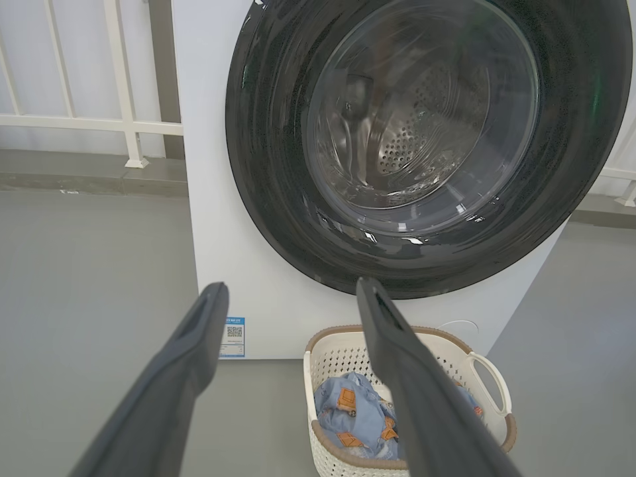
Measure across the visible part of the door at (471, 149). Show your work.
Real size ≈ 46.6 cm
Endpoints: (228, 149), (611, 149)
Apparent size = 611 - 228 = 383 px
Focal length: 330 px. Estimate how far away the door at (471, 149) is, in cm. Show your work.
Distance from the camera = focal length * real size / apparent size = 330 * 46.6 / 383 = 40.2 cm
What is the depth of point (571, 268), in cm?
106.4
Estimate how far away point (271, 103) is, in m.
0.36
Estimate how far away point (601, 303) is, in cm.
90.9
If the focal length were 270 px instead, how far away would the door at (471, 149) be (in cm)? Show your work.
Distance from the camera = focal length * real size / apparent size = 270 * 46.6 / 383 = 32.9 cm
